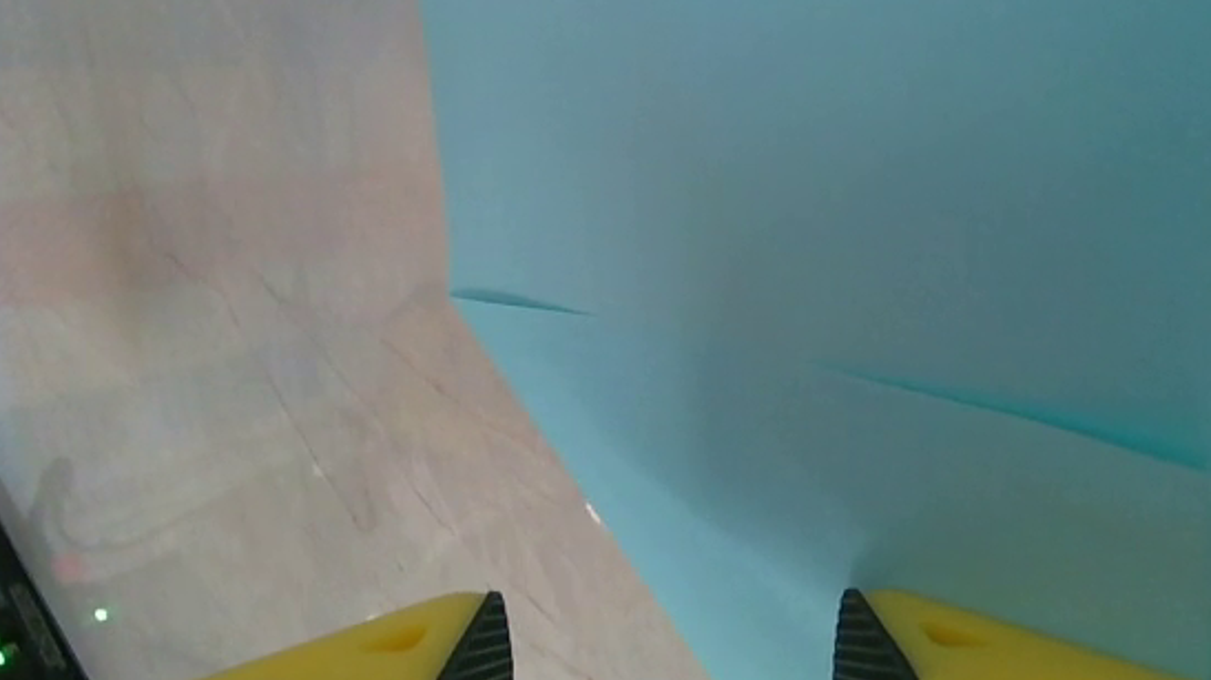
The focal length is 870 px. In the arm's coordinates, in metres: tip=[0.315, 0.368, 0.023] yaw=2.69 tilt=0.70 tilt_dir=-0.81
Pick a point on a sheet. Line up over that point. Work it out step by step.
Sheet: at (849, 107)
Spot straight below the gripper: (742, 584)
Error right in the picture ≈ 0.012 m
Error up in the picture ≈ 0.055 m
Picture right, in the arm's axes = (cos(yaw), sin(yaw)) = (cos(2.69), sin(2.69)) = (-0.900, 0.436)
Picture up, in the arm's axes = (-sin(yaw), cos(yaw)) = (-0.436, -0.900)
Move = error right × picture right + error up × picture up = 0.012 × (-0.900, 0.436) + 0.055 × (-0.436, -0.900) = (-0.035, -0.044) m
Goal = tip + move = (0.315, 0.368) + (-0.035, -0.044) = (0.280, 0.324) m
Distance to move = √((-0.035)² + (-0.044)²) = 0.056 m
Lined up before the move (within 0.02 m)? 0.056 ≥ 0.02, so no
